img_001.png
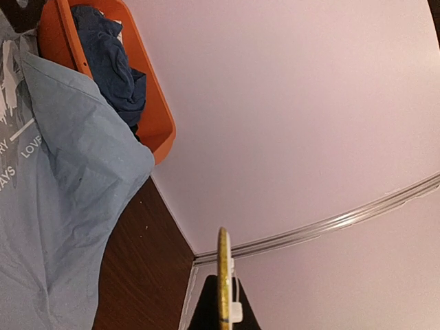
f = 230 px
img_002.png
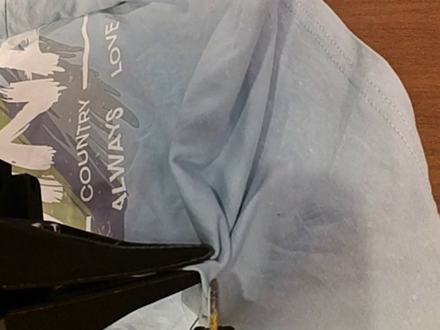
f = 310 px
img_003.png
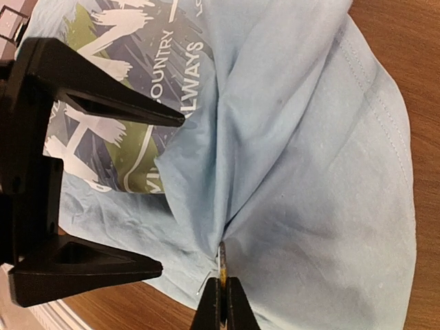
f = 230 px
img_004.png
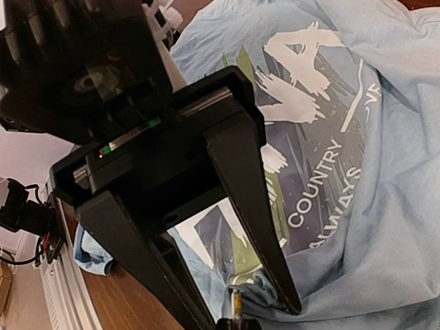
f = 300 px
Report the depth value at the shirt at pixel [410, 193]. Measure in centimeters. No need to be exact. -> 16 cm or so.
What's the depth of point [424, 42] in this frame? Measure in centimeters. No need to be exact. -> The depth is 19 cm.
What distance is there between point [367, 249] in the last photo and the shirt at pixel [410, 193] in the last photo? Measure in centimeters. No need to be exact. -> I get 5 cm.
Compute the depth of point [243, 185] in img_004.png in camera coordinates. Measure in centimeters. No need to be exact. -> 11 cm.
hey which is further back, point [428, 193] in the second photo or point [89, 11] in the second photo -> My answer is point [89, 11] in the second photo.
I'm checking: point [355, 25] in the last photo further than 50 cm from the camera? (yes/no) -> no
